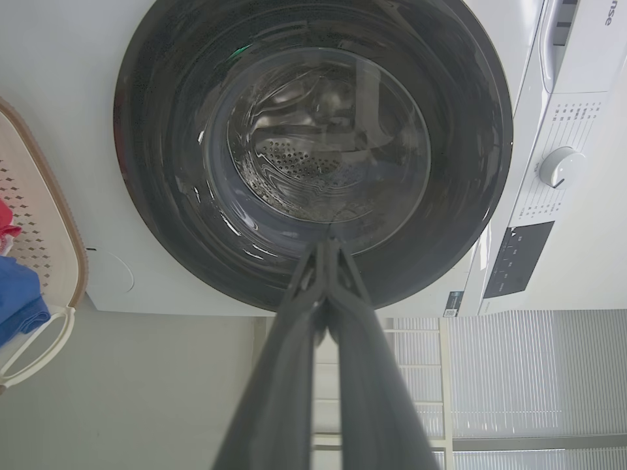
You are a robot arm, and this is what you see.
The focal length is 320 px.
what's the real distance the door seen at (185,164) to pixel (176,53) Roughly 13.5 cm in a straight line.
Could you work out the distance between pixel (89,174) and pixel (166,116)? 17.8 cm
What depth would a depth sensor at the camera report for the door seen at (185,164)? That's 43.2 cm.
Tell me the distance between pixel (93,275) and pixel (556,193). Somewhere around 79.5 cm.
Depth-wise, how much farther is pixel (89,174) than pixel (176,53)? It's 13.0 cm farther away.
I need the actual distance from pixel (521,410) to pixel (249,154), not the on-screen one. Roughly 218.0 cm in a straight line.
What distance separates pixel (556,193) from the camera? Estimated at 44.9 cm.
